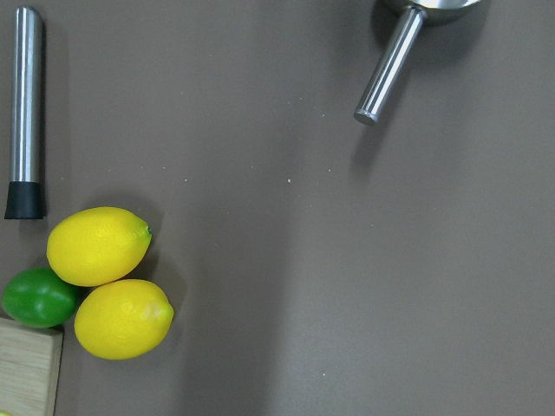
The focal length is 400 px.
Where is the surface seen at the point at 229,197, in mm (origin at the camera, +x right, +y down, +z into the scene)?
(-46, -9, 371)

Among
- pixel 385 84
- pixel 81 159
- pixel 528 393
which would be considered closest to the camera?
pixel 385 84

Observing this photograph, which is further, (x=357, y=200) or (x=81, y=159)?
(x=81, y=159)

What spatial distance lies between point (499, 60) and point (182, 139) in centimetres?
28.8

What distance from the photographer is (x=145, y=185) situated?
382mm

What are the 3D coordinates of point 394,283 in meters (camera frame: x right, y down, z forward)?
(0.101, 0.067, 0.350)

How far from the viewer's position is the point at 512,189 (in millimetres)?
337

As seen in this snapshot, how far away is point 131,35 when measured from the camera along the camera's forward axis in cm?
38.7

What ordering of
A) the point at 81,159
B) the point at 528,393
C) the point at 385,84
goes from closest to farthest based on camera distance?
1. the point at 385,84
2. the point at 528,393
3. the point at 81,159

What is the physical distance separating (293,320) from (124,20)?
0.328 meters

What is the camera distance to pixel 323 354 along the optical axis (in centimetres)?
35.7

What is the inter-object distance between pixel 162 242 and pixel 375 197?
0.661 feet

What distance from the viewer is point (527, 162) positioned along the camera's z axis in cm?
33.6

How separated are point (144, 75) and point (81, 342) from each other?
247 mm

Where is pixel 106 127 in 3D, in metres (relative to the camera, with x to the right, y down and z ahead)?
(-0.167, -0.077, 0.389)

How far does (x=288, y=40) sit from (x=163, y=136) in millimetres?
146

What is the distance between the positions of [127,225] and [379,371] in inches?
9.92

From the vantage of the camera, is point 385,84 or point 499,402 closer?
point 385,84

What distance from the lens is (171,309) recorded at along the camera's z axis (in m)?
0.345

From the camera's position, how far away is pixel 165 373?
0.377m

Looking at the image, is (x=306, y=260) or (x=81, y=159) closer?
(x=306, y=260)

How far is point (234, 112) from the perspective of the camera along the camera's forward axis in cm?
37.1

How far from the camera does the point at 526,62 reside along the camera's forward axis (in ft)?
1.105
